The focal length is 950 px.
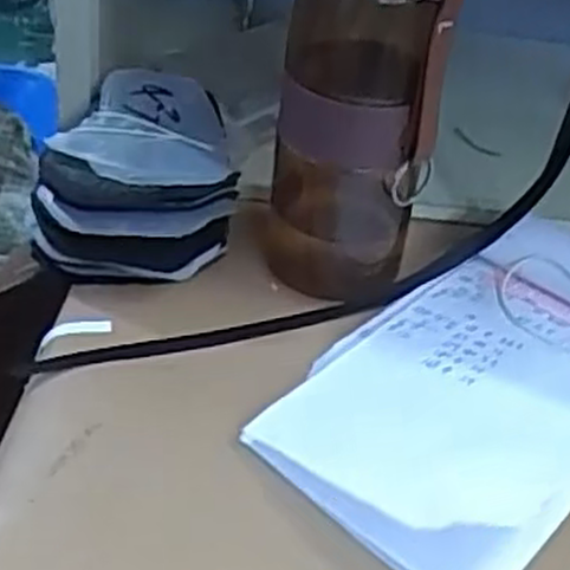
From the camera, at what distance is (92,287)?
50.0cm

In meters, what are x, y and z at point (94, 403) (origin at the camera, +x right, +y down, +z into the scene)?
(-0.085, 0.052, 0.433)

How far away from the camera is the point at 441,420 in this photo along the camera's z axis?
1.382ft

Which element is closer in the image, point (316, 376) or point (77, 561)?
point (77, 561)

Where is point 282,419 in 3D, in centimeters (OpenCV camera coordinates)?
(-0.1, 5.9, 42.5)

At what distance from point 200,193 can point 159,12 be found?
315mm

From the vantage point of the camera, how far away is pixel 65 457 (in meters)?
0.414

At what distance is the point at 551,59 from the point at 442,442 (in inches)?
18.90

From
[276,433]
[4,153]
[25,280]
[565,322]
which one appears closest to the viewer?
[276,433]

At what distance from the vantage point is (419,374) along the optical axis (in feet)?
1.487

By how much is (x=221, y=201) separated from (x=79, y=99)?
102 mm

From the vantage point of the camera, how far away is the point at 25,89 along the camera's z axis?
5.172 ft

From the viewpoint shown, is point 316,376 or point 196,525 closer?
point 196,525

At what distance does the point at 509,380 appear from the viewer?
1.469ft

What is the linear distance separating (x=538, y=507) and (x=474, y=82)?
50.3cm

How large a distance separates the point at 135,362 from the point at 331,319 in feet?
0.340

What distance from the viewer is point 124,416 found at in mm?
432

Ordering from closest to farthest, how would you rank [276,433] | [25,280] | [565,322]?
[276,433], [565,322], [25,280]

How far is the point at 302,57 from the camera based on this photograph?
19.18 inches

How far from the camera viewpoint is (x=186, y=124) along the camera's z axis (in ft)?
1.660

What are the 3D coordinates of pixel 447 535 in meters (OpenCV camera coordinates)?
(0.062, 0.094, 0.364)

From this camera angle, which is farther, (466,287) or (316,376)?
(466,287)

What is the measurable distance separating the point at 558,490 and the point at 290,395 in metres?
0.125
